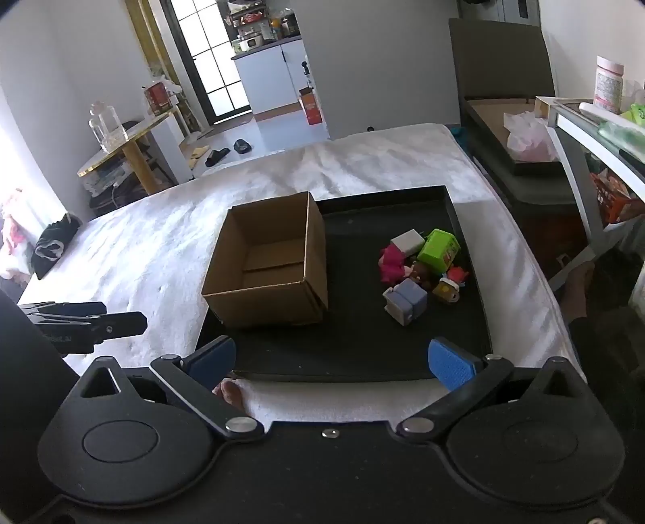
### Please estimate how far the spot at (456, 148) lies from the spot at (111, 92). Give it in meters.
2.130 meters

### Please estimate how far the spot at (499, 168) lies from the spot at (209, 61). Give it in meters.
3.407 meters

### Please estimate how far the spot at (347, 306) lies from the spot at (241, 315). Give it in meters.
0.155 meters

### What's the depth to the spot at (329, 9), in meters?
1.186 meters

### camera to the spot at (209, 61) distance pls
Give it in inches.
103.5 inches

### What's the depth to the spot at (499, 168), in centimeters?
61.8 centimeters

